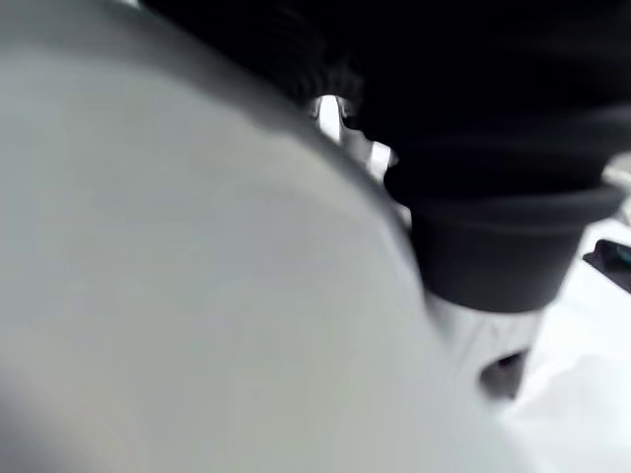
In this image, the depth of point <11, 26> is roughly 2.5 in.
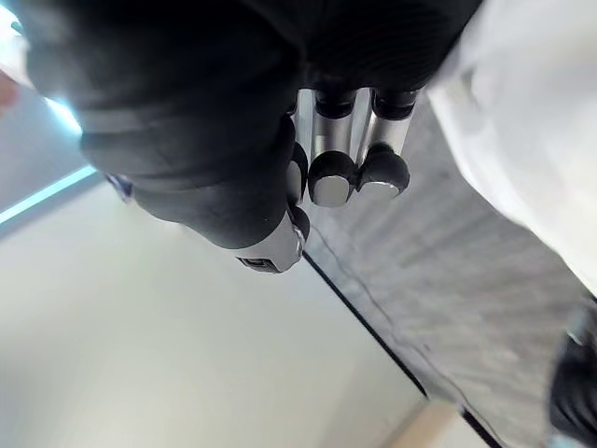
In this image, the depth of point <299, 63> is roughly 2.7 in.
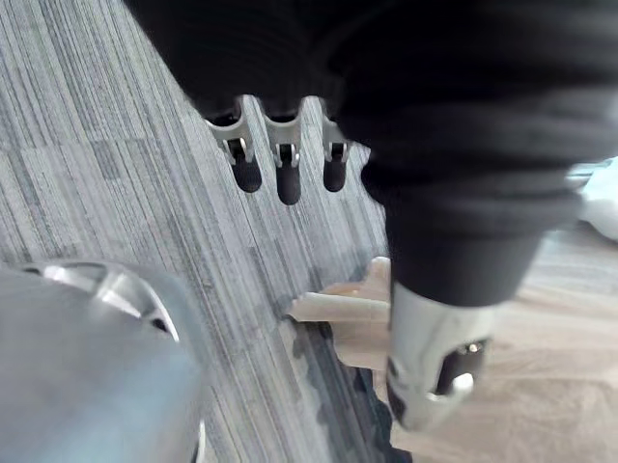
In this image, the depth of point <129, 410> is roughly 5.9 in.
